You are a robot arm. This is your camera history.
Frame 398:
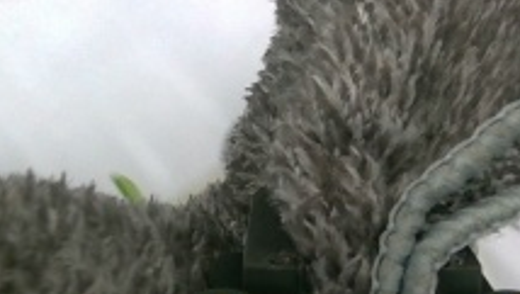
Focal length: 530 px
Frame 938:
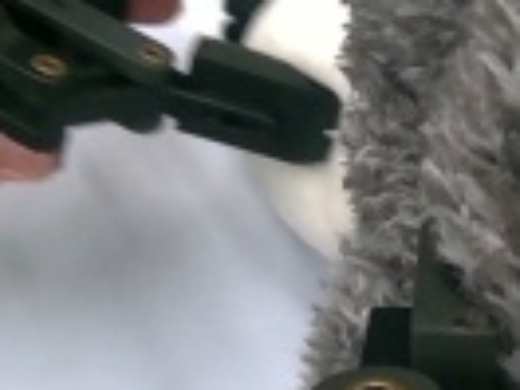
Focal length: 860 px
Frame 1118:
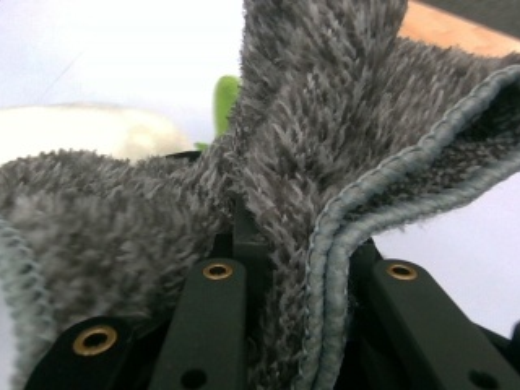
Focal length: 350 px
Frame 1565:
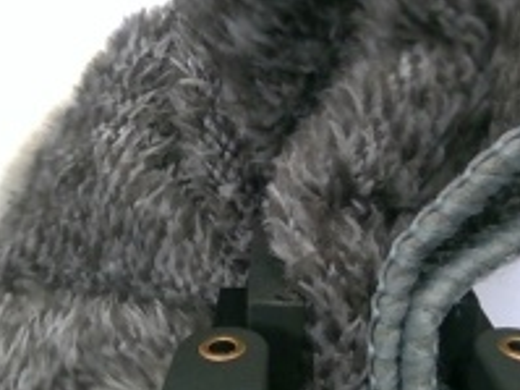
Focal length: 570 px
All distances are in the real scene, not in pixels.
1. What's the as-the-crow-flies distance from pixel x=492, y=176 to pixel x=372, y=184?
2.1 cm.
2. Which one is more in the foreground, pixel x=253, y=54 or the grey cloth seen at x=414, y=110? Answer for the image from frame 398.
The grey cloth seen at x=414, y=110.
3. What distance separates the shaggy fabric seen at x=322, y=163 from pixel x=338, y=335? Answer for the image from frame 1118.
4.0 cm.
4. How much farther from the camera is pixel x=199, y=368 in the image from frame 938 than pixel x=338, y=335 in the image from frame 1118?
22.2 cm.
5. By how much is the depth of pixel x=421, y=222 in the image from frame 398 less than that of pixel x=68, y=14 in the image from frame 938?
12.4 cm.
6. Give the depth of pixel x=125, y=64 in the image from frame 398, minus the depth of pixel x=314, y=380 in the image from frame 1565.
18.7 cm.
